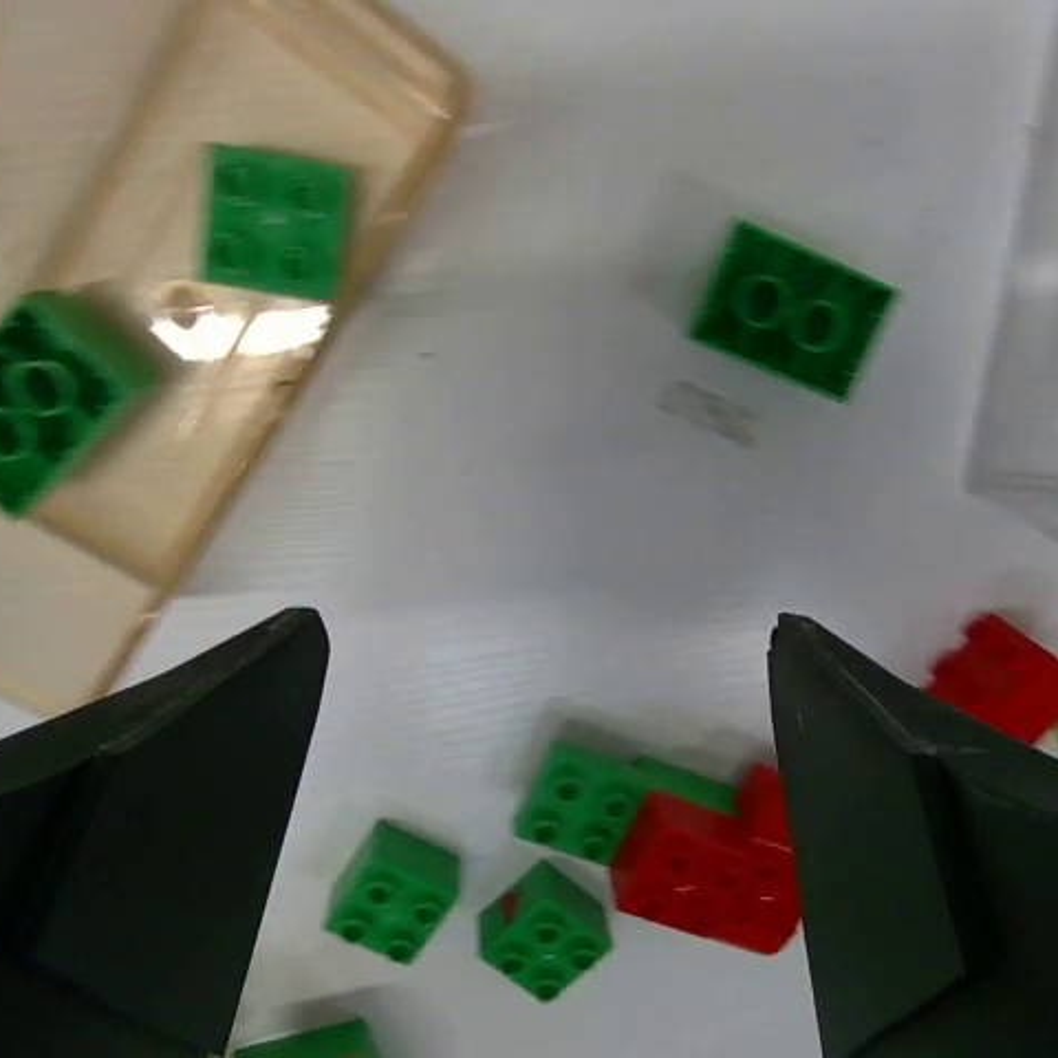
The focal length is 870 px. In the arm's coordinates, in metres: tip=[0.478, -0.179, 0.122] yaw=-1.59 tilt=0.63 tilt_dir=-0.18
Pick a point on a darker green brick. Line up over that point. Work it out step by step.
Darker green brick: pixel (281, 221)
Going straight down, the gripper lands at: (506, 501)
Error right in the image: about -0.053 m
Error up in the image: about 0.073 m
Image right, in the arm's axes = (cos(yaw), sin(yaw)) = (cos(-1.59), sin(-1.59)) = (-0.019, -1.000)
Image up, in the arm's axes = (-sin(yaw), cos(yaw)) = (1.000, -0.019)
Move = error right * image right + error up * image up = -0.053 * (-0.019, -1.000) + 0.073 * (1.000, -0.019) = (0.074, 0.052) m
Goal = tip + move = (0.478, -0.179) + (0.074, 0.052) = (0.552, -0.127) m
Distance to move = sqrt(0.074^2 + 0.052^2) = 0.090 m
Lined up already (within 0.02 m)? 0.090 >= 0.02, so no
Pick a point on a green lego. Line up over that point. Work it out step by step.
Green lego: pixel (60, 369)
Going straight down, the gripper lands at: (506, 501)
Error right in the image: about -0.102 m
Error up in the image: about 0.040 m
Image right, in the arm's axes = (cos(yaw), sin(yaw)) = (cos(-1.59), sin(-1.59)) = (-0.019, -1.000)
Image up, in the arm's axes = (-sin(yaw), cos(yaw)) = (1.000, -0.019)
Move = error right * image right + error up * image up = -0.102 * (-0.019, -1.000) + 0.040 * (1.000, -0.019) = (0.042, 0.101) m
Goal = tip + move = (0.478, -0.179) + (0.042, 0.101) = (0.520, -0.078) m
Distance to move = sqrt(0.042^2 + 0.101^2) = 0.109 m
Lined up already (within 0.02 m)? 0.109 >= 0.02, so no
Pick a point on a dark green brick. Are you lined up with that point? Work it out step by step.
Dark green brick: pixel (397, 887)
Going straight down, the gripper lands at: (506, 501)
Error right in the image: about -0.036 m
Error up in the image: about -0.117 m
Image right, in the arm's axes = (cos(yaw), sin(yaw)) = (cos(-1.59), sin(-1.59)) = (-0.019, -1.000)
Image up, in the arm's axes = (-sin(yaw), cos(yaw)) = (1.000, -0.019)
Move = error right * image right + error up * image up = -0.036 * (-0.019, -1.000) + (-0.117) * (1.000, -0.019) = (-0.116, 0.038) m
Goal = tip + move = (0.478, -0.179) + (-0.116, 0.038) = (0.362, -0.141) m
Distance to move = sqrt((-0.116)^2 + 0.038^2) = 0.122 m
Lined up (within 0.02 m)? 0.122 >= 0.02, so no
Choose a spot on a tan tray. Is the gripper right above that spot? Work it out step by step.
Tan tray: pixel (104, 98)
Going straight down, the gripper lands at: (506, 501)
Error right in the image: about -0.097 m
Error up in the image: about 0.103 m
Image right, in the arm's axes = (cos(yaw), sin(yaw)) = (cos(-1.59), sin(-1.59)) = (-0.019, -1.000)
Image up, in the arm's axes = (-sin(yaw), cos(yaw)) = (1.000, -0.019)
Move = error right * image right + error up * image up = -0.097 * (-0.019, -1.000) + 0.103 * (1.000, -0.019) = (0.105, 0.095) m
Goal = tip + move = (0.478, -0.179) + (0.105, 0.095) = (0.583, -0.084) m
Distance to move = sqrt(0.105^2 + 0.095^2) = 0.142 m
Lined up (within 0.02 m)? 0.142 >= 0.02, so no
